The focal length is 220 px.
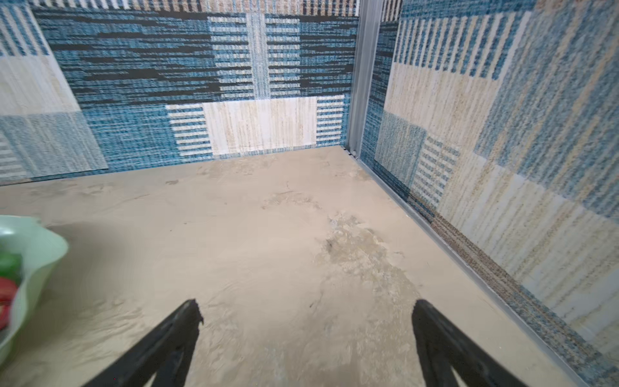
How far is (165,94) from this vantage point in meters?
0.43

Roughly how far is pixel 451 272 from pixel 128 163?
24.43 inches

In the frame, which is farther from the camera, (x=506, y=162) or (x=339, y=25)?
(x=339, y=25)

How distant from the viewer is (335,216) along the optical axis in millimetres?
341

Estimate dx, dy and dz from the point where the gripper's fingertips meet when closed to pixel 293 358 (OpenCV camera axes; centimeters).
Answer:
(-1.0, 8.6, 9.5)

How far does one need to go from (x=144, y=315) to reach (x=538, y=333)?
1.424 feet

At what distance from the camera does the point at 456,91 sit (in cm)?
30.7

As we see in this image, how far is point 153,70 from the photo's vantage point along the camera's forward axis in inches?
16.16

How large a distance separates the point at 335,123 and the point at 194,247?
1.399 ft

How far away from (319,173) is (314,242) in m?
0.18

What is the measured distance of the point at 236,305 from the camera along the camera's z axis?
0.742ft

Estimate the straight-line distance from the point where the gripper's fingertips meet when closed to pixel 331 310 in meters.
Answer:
0.15

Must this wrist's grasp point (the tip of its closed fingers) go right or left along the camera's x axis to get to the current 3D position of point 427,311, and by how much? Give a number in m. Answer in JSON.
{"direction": "right", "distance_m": 0.048}

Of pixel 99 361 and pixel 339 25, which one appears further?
pixel 339 25

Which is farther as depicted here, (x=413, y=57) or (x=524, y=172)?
(x=413, y=57)

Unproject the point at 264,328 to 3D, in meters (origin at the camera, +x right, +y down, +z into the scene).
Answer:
(-0.040, 0.124, 0.209)

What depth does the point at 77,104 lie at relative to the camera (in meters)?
0.40

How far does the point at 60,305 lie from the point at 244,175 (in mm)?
283

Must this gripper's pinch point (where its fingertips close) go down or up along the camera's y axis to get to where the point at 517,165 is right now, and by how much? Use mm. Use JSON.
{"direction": "up", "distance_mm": 78}

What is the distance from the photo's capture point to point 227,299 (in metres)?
0.23

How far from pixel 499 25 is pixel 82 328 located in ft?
1.71

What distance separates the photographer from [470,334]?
0.21 metres

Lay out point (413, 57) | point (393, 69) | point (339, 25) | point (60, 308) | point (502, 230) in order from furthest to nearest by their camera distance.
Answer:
point (339, 25) → point (393, 69) → point (413, 57) → point (502, 230) → point (60, 308)

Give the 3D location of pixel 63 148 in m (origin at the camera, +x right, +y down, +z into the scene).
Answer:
(-0.478, -0.079, 0.427)

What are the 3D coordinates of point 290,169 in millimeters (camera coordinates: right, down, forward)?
(-32, -42, 455)

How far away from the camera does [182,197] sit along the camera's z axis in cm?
37.3

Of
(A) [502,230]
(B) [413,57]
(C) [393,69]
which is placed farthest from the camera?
(C) [393,69]
